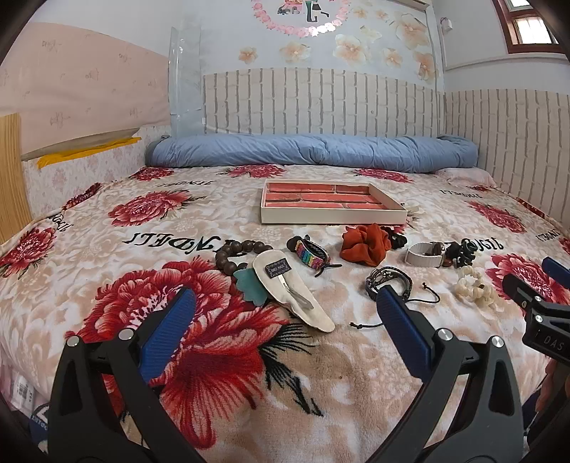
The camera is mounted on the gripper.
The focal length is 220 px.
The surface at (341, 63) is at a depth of 1173 millimetres.
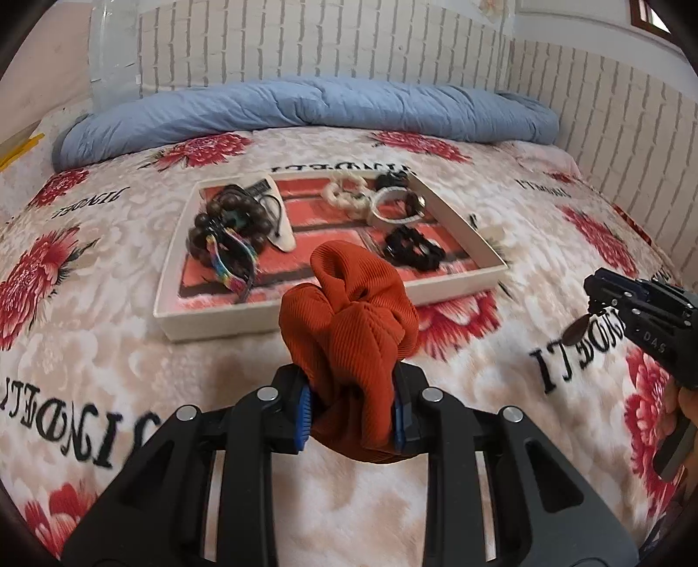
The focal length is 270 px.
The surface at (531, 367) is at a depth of 201 millimetres.
